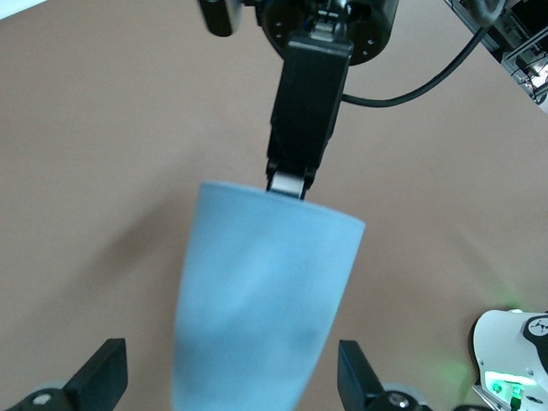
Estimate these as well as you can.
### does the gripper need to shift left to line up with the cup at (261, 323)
No

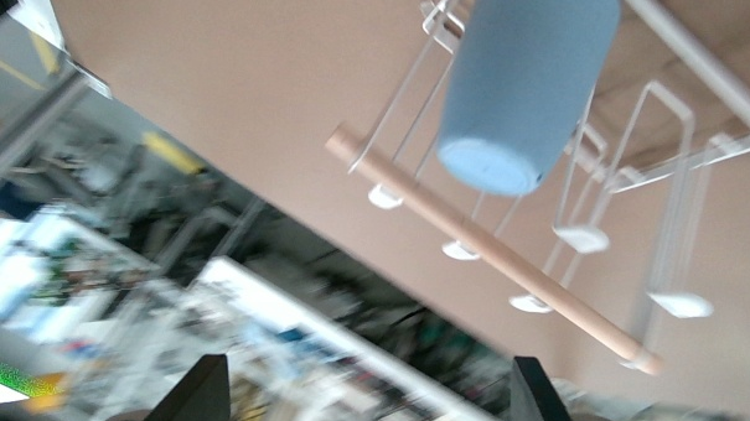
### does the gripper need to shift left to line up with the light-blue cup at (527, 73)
No

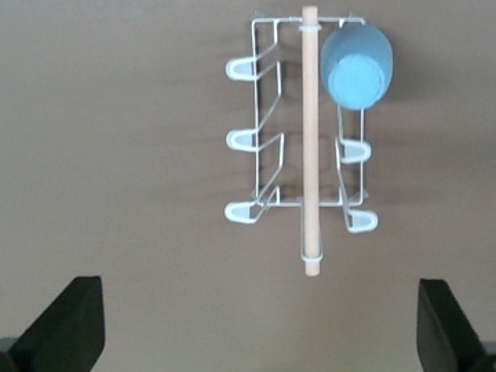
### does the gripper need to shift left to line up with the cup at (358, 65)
No

